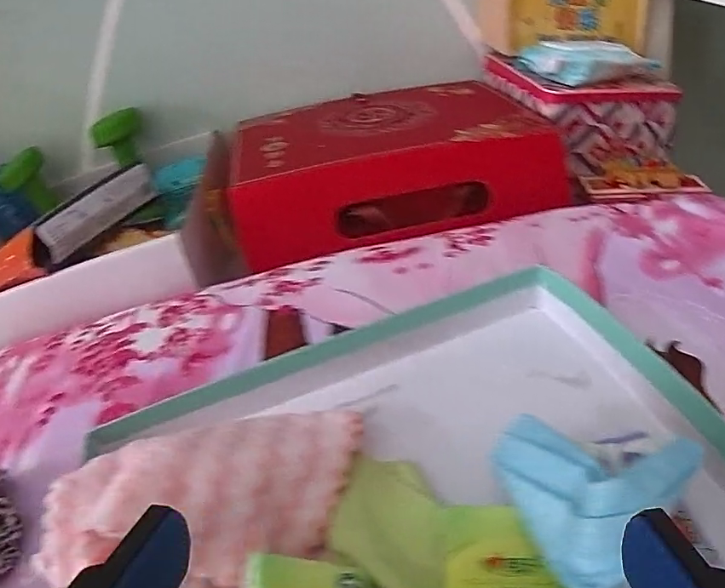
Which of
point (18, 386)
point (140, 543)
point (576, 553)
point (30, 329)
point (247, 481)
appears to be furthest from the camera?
point (30, 329)

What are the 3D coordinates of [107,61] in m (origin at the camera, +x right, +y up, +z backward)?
(-0.340, 0.318, -0.593)

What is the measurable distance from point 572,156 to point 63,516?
58.4cm

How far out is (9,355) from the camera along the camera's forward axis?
392 millimetres

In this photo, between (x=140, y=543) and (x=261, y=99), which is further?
(x=261, y=99)

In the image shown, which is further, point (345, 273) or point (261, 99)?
point (261, 99)

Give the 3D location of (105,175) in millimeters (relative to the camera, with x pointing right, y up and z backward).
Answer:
(-363, 175, -667)

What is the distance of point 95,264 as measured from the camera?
41.4 cm

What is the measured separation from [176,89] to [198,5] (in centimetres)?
11.8

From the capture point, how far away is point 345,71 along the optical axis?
66.5 cm

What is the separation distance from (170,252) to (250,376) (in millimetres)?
191

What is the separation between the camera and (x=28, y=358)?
38.1cm

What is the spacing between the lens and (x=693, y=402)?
0.684ft

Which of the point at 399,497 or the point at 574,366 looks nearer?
the point at 399,497

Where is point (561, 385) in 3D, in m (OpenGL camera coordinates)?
(0.107, -0.048, -0.266)

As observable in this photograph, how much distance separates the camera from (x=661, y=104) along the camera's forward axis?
0.532 m

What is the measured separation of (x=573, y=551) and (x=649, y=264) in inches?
10.48

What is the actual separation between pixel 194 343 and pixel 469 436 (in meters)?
0.203

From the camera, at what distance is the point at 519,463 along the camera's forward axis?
18.8 centimetres

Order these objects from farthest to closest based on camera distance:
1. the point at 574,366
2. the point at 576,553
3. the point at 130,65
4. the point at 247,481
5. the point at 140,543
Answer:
the point at 130,65
the point at 574,366
the point at 247,481
the point at 576,553
the point at 140,543

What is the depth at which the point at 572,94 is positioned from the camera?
512 mm

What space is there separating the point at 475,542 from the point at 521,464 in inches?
1.39

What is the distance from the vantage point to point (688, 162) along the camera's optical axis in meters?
0.814
